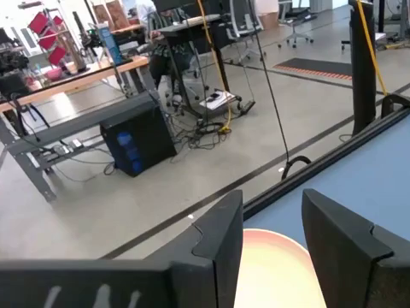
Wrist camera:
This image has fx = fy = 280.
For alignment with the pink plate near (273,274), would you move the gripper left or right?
right

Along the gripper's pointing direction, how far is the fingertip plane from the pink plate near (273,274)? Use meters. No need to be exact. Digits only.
0.17

